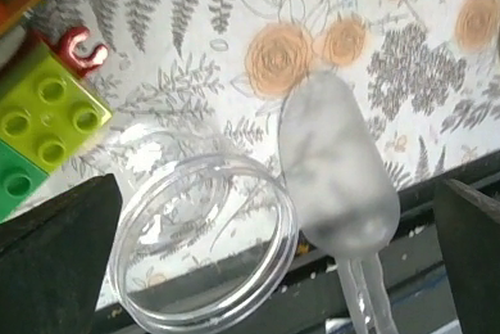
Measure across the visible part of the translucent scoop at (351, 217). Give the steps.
Actual size: about 6.0 cm
Opposite edges: (307, 238), (398, 197)
Apparent size = sqrt((398 - 307)^2 + (238 - 197)^2) = 100 px
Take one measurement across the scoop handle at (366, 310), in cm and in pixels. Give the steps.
Actual size: about 2.8 cm
Opposite edges: (350, 315), (390, 305)
Apparent size = sqrt((390 - 350)^2 + (315 - 305)^2) = 41 px
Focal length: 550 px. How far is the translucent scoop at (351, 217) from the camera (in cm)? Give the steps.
Distance = focal length * actual size / apparent size = 550 * 6.0 / 100 = 33.0 cm
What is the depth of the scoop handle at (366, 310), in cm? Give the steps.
Distance = focal length * actual size / apparent size = 550 * 2.8 / 41 = 37.6 cm
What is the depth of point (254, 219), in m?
0.319
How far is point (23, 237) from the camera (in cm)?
9.7
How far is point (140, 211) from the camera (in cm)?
27.1
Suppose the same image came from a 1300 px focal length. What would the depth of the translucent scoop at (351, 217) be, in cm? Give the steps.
Distance = focal length * actual size / apparent size = 1300 * 6.0 / 100 = 78.0 cm
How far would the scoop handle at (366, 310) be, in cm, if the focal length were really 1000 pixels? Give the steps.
Distance = focal length * actual size / apparent size = 1000 * 2.8 / 41 = 68.3 cm
